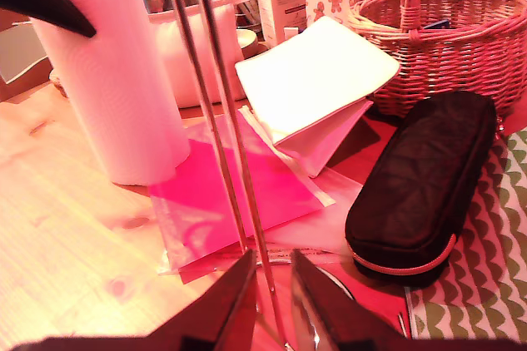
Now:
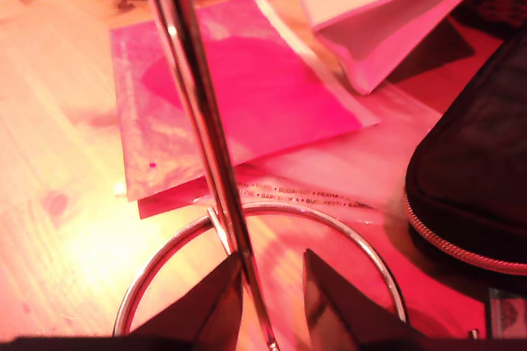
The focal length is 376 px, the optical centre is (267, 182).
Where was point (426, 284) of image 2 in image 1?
[370, 293]
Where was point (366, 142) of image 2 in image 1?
[320, 210]
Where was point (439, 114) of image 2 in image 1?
[361, 185]
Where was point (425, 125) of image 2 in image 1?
[354, 194]
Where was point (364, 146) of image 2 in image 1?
[319, 213]
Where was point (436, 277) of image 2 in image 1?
[375, 288]
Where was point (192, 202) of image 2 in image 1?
[214, 270]
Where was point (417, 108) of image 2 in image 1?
[349, 182]
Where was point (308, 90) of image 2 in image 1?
[275, 180]
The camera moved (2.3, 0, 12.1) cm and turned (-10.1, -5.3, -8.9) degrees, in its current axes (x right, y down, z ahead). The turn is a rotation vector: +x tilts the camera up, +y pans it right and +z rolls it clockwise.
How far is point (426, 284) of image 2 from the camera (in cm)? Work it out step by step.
Same point in image 1: (370, 293)
Lens distortion: small
With the camera's turn undone = (370, 293) rotated by (10.1, 5.3, 8.9) degrees = (390, 243)
Disparity in y = 243 - 284 = -41 px
Pixels from centre = 243 - 182 = 61 px
Depth = (focal length * move down - pixels from centre * move ahead) / disparity = (376 * 0 - 61 * 12.1) / (-41) = (0 - 738.1) / (-41) = -738.1 / (-41) = 18.0 cm
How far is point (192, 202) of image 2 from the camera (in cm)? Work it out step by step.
Same point in image 1: (214, 270)
Lens distortion: small
With the camera's turn undone = (214, 270) rotated by (10.1, 5.3, 8.9) degrees = (242, 196)
Disparity in x = 242 - 192 = 50 px
Pixels from centre = 242 - 267 = -25 px
Depth = (focal length * move right - pixels from centre * move ahead) / disparity = (376 * 2.3 - (-25) * 12.1) / 50 = (864.8 - (-302.5)) / 50 = 1167.3 / 50 = 23.3 cm
